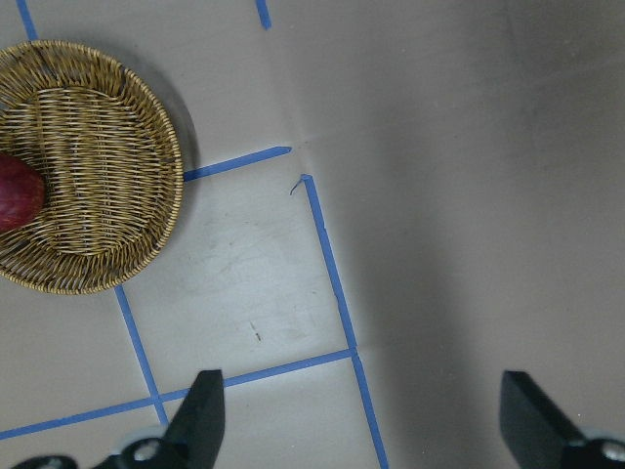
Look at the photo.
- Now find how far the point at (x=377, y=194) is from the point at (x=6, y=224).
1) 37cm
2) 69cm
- 1
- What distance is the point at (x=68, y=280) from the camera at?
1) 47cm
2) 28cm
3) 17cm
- 1
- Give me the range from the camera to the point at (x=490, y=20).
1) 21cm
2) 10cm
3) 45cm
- 3
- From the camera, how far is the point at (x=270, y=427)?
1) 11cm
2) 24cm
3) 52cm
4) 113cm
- 3
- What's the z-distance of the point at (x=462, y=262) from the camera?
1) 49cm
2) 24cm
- 1
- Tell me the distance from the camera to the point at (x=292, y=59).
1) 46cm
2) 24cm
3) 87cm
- 1
